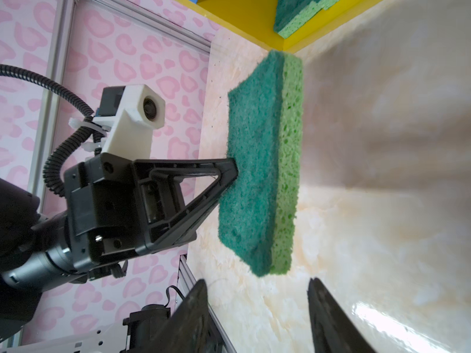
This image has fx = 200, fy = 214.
Operator: wrist camera: gripper needs up or down to point at the loose green sponge seen at (260, 159)?
Robot: Direction: up.
Operator: I need to line up with the loose green sponge seen at (260, 159). How far sideways (meters)?
Robot: Estimate: 0.004 m to the right.
Operator: tcp to the loose green sponge seen at (260, 159) along the approach axis, how far
[meters]
Robot: Roughly 0.045 m.
